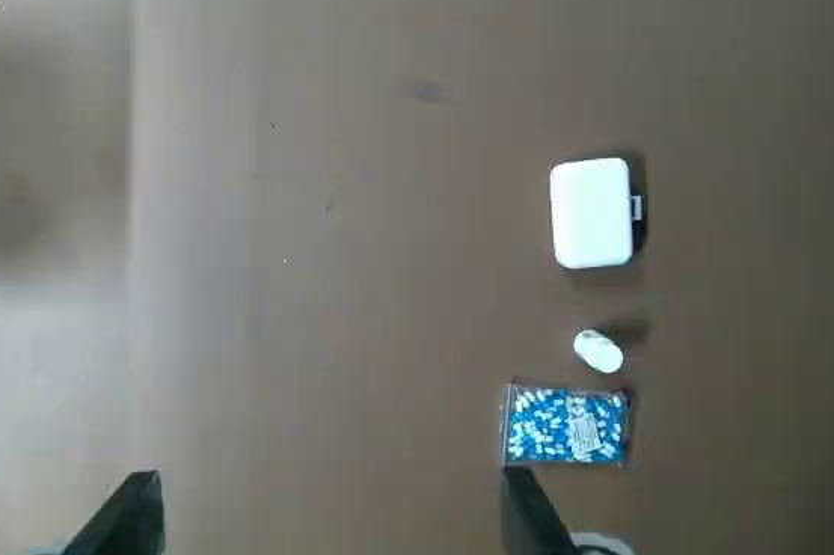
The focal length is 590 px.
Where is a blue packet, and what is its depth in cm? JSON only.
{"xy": [552, 424], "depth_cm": 64.3}
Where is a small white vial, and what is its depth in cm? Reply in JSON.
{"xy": [602, 356], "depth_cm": 59.0}
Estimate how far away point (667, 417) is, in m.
0.650
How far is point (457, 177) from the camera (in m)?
0.615
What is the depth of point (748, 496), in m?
0.662
